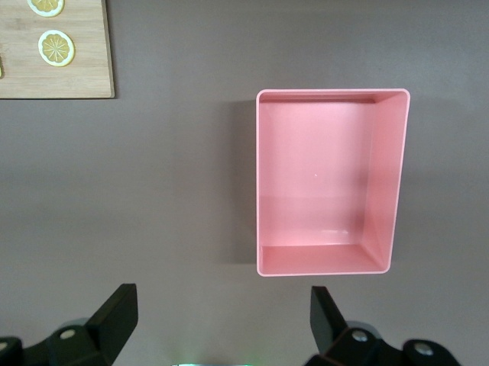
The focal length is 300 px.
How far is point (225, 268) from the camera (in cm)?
63.5
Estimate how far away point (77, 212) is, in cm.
59.8
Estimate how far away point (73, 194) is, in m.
0.589
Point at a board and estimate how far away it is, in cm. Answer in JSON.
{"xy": [27, 78], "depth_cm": 52.1}
